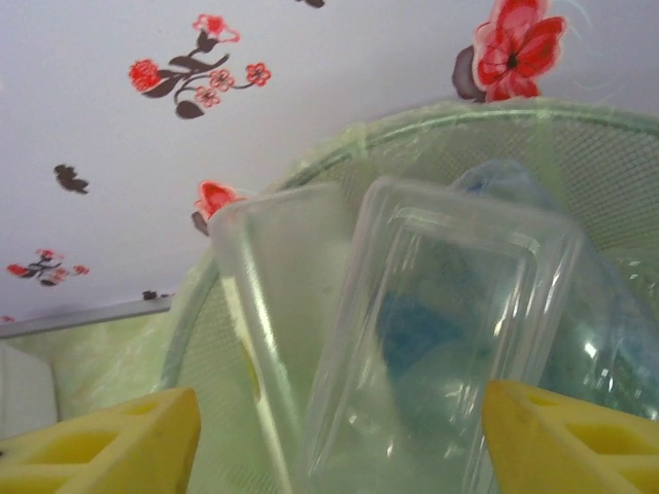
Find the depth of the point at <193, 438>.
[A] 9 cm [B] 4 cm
A

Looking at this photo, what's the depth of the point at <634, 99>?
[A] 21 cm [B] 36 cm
B

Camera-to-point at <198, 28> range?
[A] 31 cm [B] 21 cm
A

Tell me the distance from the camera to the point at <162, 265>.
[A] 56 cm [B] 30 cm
A

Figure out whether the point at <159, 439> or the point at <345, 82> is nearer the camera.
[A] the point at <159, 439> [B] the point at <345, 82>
A

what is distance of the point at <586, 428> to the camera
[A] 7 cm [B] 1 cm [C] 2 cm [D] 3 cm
A

